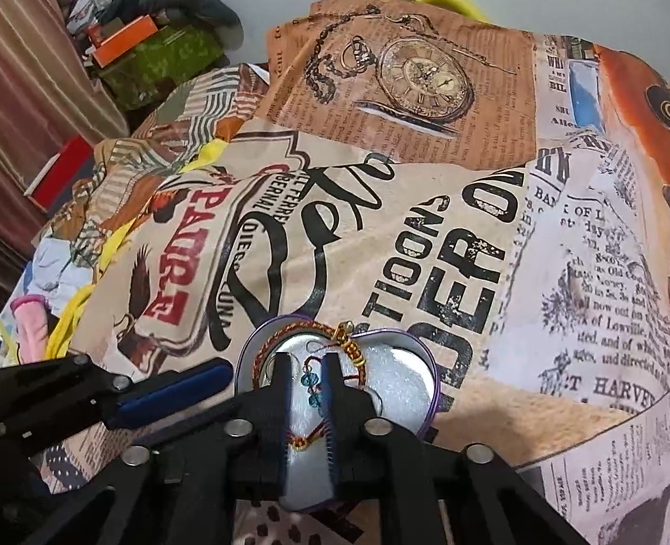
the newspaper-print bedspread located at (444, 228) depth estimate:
8 inches
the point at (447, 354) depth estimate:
7 inches
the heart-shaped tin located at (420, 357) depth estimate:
6 inches
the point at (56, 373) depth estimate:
4 inches
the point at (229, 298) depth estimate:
9 inches
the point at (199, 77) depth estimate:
32 inches
